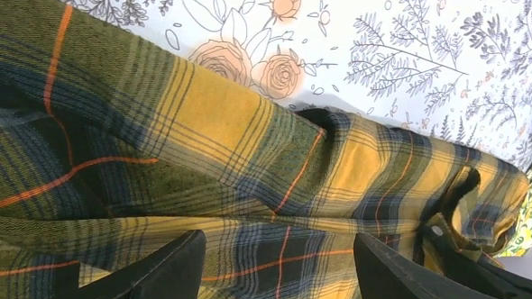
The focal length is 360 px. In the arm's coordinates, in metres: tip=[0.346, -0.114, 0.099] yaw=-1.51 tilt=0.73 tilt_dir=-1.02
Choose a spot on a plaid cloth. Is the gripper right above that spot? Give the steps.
Plaid cloth: at (133, 149)
Where the gripper would land: (216, 188)
Error right in the picture ~ -0.037 m
Error up in the picture ~ 0.032 m
Picture right, in the arm's axes = (cos(yaw), sin(yaw)) = (cos(-1.51), sin(-1.51)) = (0.061, -0.998)
Picture up, in the arm's axes = (-sin(yaw), cos(yaw)) = (0.998, 0.061)
Move = error right * picture right + error up * picture up = -0.037 * (0.061, -0.998) + 0.032 * (0.998, 0.061) = (0.030, 0.039) m
Goal = tip + move = (0.346, -0.114) + (0.030, 0.039) = (0.376, -0.075) m
Length of the move = sqrt(0.030**2 + 0.039**2) = 0.049 m
Lined up (within 0.02 m)? 0.049 >= 0.02, so no
